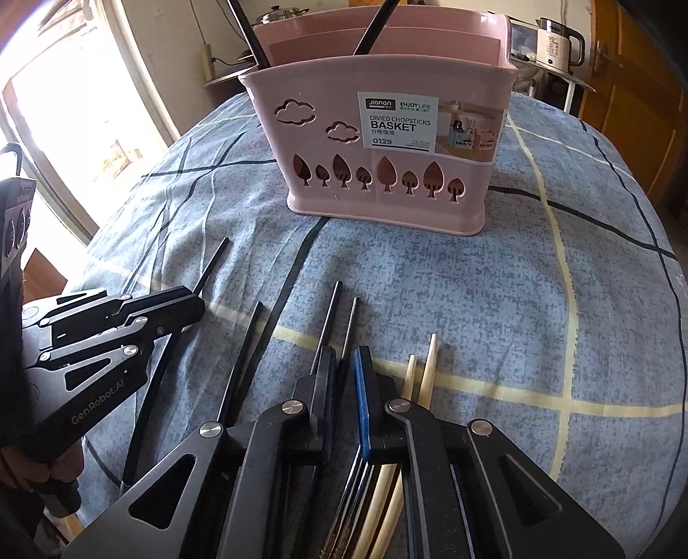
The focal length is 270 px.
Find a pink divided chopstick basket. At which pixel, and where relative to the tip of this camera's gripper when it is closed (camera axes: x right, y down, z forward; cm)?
(387, 151), offset (2.4, -11.1, -0.1)

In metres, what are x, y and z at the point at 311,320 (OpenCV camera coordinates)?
(-0.016, 0.017, 0.140)

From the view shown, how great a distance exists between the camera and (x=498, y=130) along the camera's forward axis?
9.5 cm

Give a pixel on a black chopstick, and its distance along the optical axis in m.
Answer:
(350,318), 0.137 m

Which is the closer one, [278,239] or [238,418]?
[238,418]

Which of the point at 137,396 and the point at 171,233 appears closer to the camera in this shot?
the point at 137,396

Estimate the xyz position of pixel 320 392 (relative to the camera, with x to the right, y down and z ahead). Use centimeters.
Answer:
(-0.8, 3.6, 8.8)

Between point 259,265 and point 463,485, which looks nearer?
point 463,485

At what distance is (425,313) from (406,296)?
1.4cm

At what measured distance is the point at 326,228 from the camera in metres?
0.17

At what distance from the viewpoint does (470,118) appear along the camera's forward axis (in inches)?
3.71

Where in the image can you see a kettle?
[558,43]

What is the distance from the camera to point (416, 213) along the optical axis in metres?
0.16

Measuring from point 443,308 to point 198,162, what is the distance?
12.81 inches

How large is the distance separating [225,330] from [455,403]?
0.13 meters

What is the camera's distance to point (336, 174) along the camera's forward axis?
0.513 feet

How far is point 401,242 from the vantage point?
0.516 ft

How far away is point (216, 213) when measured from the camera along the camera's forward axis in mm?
203

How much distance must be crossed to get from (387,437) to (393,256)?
0.348 ft

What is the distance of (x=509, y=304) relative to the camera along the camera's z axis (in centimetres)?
12.5
